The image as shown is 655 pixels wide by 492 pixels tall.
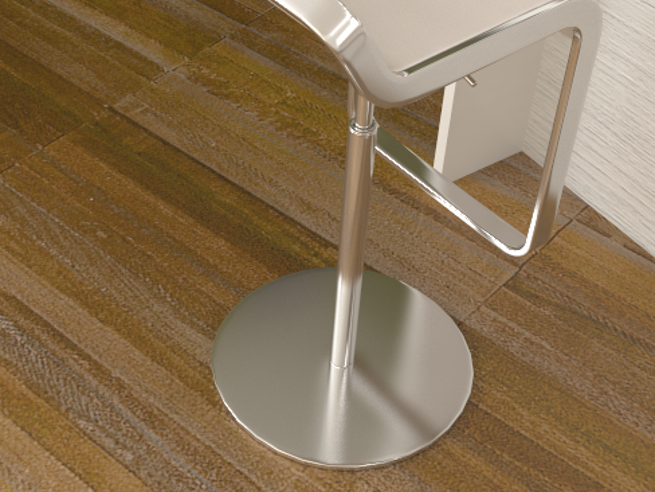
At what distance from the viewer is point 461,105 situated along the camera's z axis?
215cm

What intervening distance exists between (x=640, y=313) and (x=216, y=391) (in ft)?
2.41

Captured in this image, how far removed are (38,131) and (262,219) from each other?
1.68 feet

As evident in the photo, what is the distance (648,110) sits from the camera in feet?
6.67

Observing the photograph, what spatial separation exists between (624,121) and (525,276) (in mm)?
314

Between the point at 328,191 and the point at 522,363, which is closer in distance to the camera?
the point at 522,363

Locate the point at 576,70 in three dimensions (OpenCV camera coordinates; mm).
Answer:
(302, -214, 1475)

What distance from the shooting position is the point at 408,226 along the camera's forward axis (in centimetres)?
218

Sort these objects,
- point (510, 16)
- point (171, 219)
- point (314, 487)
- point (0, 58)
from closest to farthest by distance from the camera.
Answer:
1. point (510, 16)
2. point (314, 487)
3. point (171, 219)
4. point (0, 58)

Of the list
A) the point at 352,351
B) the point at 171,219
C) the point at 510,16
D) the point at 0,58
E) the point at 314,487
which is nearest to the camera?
the point at 510,16

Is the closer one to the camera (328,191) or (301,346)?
(301,346)

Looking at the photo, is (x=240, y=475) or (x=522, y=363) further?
(x=522, y=363)

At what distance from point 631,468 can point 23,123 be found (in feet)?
4.32

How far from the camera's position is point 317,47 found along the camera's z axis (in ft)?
8.46

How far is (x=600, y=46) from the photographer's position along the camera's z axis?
2.07 metres

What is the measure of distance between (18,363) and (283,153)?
69 centimetres

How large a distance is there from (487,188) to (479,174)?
0.04 meters

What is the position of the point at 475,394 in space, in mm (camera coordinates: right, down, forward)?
(234, 235, 1906)

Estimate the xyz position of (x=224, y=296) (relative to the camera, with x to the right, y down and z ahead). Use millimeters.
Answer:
(-176, 86, 2030)

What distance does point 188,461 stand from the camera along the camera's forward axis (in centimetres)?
178

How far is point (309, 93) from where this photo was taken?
246 centimetres

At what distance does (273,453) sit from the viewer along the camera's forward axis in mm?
1800

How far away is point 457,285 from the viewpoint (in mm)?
2079
